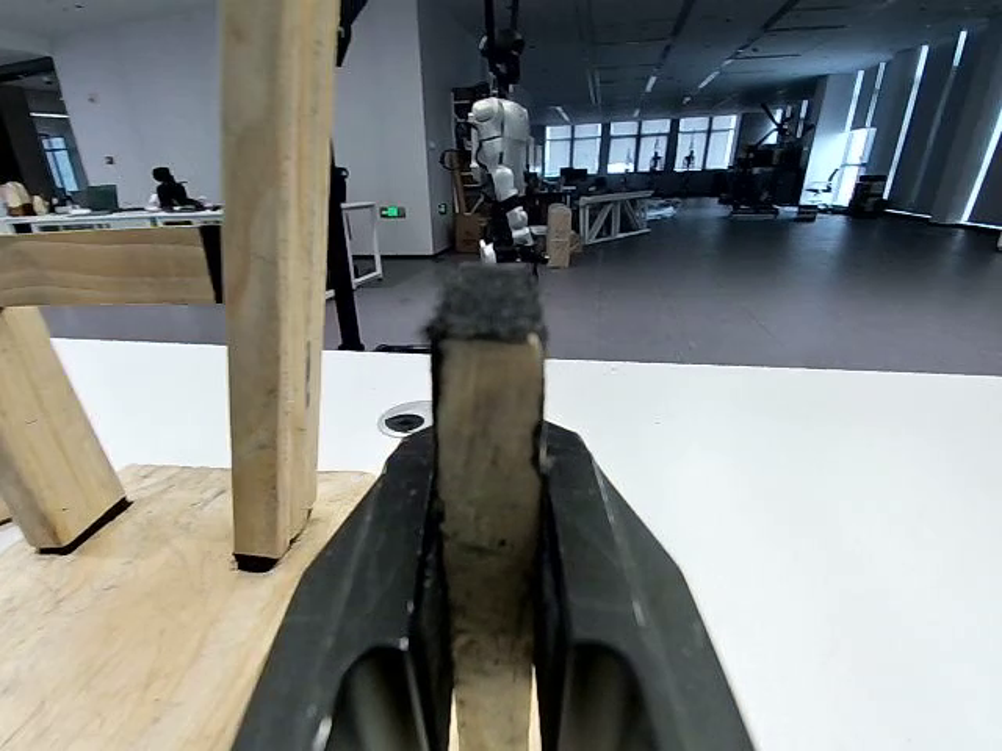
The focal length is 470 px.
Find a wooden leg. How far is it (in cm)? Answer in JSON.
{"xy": [276, 43], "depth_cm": 11.5}
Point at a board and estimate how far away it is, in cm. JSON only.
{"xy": [136, 637], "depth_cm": 14.6}
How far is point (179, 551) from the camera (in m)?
0.178
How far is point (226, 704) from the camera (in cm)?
12.9
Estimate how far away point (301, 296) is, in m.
0.152
